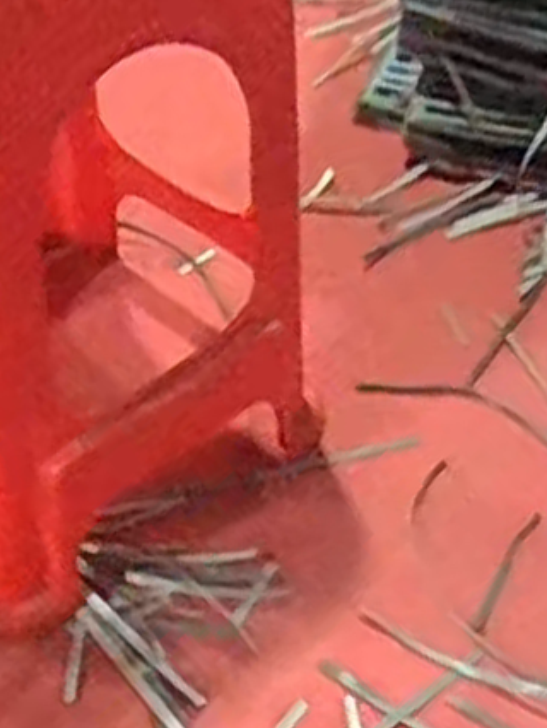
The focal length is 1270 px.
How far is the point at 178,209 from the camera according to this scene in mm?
1177

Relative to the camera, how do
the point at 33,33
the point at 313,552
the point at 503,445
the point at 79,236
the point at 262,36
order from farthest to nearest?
the point at 79,236 > the point at 503,445 > the point at 313,552 > the point at 262,36 > the point at 33,33

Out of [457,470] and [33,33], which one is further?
[457,470]

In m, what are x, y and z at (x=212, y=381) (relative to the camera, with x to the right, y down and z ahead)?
(-0.054, 0.016, 1.134)

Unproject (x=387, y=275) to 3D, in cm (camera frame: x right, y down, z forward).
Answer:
(11.4, -8.8, 132.1)

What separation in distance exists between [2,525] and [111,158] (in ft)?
1.366

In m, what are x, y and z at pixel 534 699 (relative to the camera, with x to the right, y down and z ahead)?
(0.193, 0.250, 0.947)

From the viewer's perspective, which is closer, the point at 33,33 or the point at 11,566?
the point at 33,33

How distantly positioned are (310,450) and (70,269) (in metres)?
0.310

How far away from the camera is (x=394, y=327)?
1256mm

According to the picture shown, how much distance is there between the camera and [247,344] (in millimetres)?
1117

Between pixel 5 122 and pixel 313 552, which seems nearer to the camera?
pixel 5 122

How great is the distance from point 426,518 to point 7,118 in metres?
0.493

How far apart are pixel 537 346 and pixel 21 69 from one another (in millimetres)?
639

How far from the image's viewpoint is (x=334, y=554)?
3.380ft

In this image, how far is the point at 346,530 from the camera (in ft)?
3.455

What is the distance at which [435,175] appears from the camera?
1.460m

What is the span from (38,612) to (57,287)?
1.258 ft

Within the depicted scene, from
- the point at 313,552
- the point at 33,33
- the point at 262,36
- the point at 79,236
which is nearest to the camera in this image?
the point at 33,33

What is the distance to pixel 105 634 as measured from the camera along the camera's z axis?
0.957 m

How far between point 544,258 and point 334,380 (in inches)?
11.30

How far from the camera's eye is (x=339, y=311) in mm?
1249

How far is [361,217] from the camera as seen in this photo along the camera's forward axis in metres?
1.391
